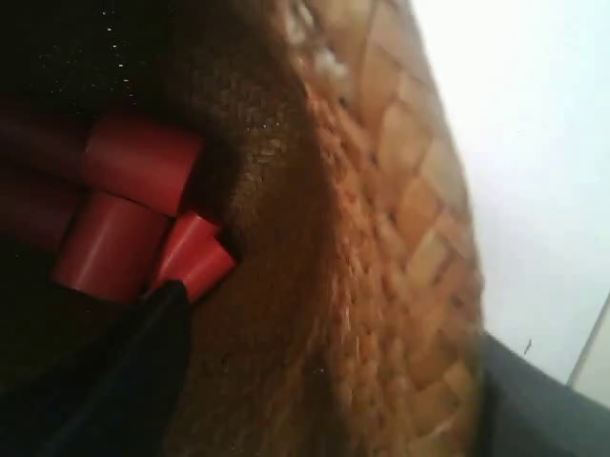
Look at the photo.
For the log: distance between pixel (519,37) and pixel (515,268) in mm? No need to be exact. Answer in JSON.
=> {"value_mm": 190}
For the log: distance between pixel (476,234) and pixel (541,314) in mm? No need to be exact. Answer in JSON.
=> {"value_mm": 91}
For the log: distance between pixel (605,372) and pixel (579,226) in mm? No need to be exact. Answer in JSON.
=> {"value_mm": 131}
